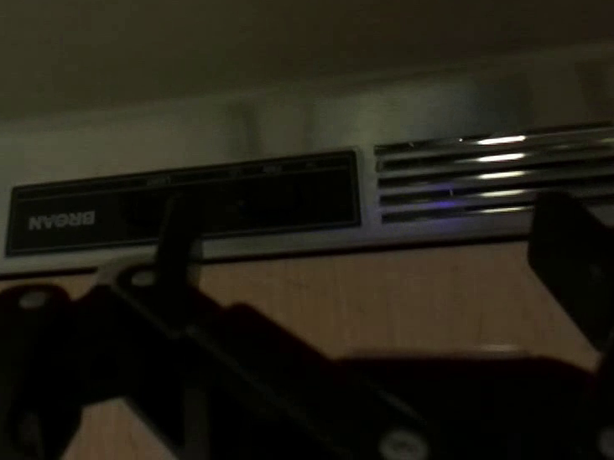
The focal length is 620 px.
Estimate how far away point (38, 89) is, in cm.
24.9
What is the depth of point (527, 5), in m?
0.208
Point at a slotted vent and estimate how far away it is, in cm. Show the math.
Position in the image: (470, 176)
Edge pixels: (499, 136), (506, 212)
Size in pixels = sqrt((506 - 499)^2 + (212 - 136)^2) = 76 px
Real size ≈ 2.7 cm
Distance from the camera = focal length * real size / size in pixels = 620 * 2.7 / 76 = 22.0 cm
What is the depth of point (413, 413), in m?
0.074
